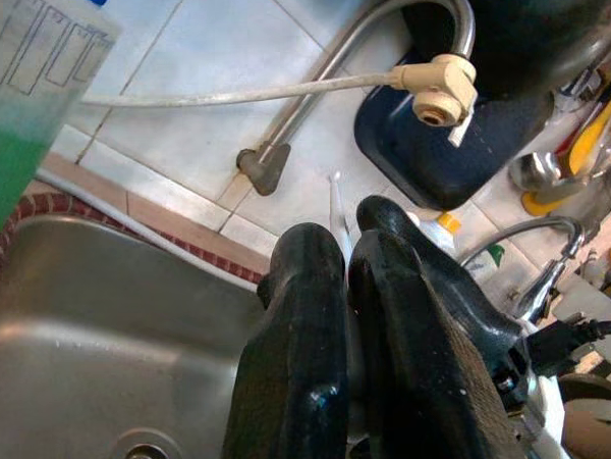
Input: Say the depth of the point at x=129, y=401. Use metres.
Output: I'd estimate 0.450 m.
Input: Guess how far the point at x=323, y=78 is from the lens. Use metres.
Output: Depth: 0.487 m.
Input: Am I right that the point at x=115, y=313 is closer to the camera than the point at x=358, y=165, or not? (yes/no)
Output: Yes
